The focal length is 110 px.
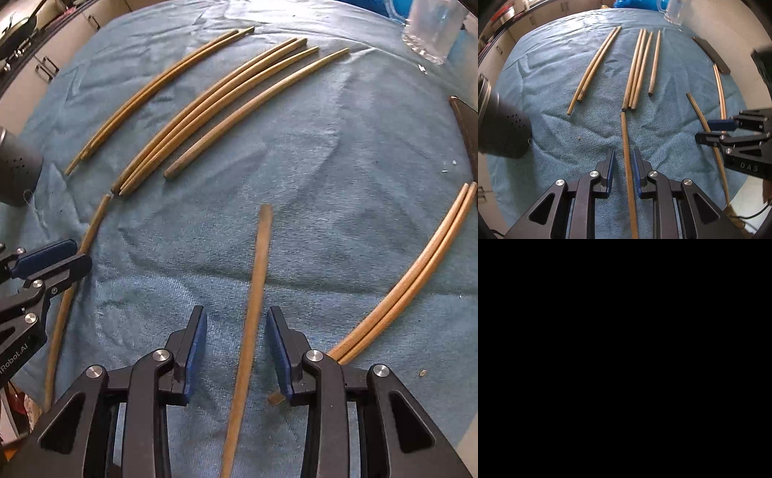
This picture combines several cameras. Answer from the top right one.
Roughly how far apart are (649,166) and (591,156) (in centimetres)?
6.7

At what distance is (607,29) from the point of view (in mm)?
204

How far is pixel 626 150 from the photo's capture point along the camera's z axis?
4.98 inches

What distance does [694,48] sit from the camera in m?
0.22

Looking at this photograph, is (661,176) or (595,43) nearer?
(661,176)

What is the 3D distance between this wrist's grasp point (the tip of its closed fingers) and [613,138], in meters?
0.02

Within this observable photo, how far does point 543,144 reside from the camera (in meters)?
0.12

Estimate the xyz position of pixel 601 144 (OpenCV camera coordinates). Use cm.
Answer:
(-2.6, 2.5, 12.7)

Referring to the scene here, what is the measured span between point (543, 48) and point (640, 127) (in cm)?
28.0

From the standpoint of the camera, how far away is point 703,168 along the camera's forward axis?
0.13 m

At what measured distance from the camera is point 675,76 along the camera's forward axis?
0.17m

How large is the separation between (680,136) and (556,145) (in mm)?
162

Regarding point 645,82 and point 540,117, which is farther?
point 645,82

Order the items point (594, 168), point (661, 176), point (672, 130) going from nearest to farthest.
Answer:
point (661, 176) → point (594, 168) → point (672, 130)

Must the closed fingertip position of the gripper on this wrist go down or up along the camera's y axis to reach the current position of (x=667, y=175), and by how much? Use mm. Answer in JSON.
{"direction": "down", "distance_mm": 30}

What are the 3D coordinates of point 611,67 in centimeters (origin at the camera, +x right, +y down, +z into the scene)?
(-2.0, -8.9, 16.4)

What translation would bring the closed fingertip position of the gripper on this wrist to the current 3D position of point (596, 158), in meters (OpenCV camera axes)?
(-0.031, 0.005, -0.009)

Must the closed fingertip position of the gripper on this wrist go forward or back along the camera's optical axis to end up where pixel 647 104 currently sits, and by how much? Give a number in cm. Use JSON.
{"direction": "forward", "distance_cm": 1.9}

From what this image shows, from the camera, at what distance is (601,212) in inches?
3.94

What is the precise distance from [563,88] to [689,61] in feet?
0.84

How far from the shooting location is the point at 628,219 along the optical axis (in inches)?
3.92

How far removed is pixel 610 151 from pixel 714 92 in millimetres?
235

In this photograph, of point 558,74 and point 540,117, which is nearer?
point 540,117

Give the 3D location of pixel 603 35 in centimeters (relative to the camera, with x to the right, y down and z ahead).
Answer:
(-4.6, -19.6, 19.4)

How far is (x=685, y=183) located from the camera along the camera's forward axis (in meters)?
0.06

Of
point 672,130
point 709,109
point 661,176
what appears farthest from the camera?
point 709,109

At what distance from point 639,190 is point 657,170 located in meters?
0.06
